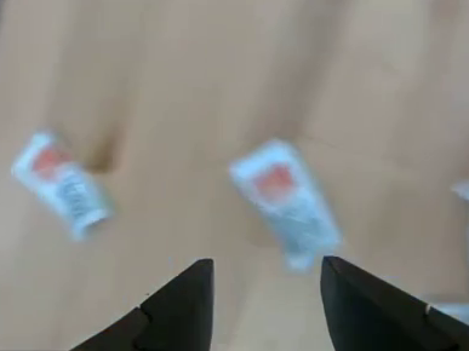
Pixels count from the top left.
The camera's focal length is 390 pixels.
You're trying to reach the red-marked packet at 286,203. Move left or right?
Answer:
Looks like right.
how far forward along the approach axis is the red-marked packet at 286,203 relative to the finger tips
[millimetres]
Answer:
94 millimetres in the pointing direction.
